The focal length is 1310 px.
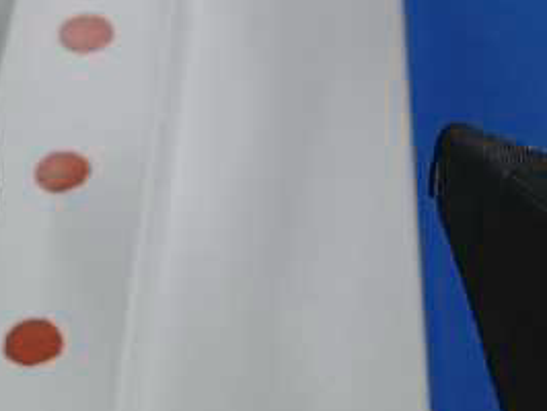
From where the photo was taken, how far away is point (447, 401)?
38.5cm

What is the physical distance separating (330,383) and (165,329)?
52 mm

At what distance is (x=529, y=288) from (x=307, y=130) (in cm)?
31.4

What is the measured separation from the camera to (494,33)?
1.559 feet

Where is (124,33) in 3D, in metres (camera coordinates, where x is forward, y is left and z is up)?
(0.452, 0.052, 0.059)

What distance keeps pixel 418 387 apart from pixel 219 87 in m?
0.134

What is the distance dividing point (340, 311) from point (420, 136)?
3.01 inches

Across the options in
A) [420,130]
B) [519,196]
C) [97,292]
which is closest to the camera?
[519,196]

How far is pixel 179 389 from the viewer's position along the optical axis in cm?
38.7

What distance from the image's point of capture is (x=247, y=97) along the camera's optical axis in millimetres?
457

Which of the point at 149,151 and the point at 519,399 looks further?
the point at 149,151

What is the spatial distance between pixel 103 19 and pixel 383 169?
11.2 cm

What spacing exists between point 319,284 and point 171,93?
94 mm

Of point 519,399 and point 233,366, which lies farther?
point 233,366

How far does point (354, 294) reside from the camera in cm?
40.6

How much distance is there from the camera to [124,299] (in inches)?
15.13

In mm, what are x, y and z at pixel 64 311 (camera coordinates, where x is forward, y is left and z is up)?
(382, 61, -31)

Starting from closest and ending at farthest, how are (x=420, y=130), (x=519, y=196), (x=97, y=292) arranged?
(x=519, y=196), (x=97, y=292), (x=420, y=130)

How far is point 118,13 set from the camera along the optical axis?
1.505 ft

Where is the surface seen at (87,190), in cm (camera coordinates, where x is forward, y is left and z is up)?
(41.0, 5.8, 0.4)

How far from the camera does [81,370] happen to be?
0.370 metres

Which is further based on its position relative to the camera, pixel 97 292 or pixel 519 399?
pixel 97 292

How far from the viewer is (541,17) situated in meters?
0.480
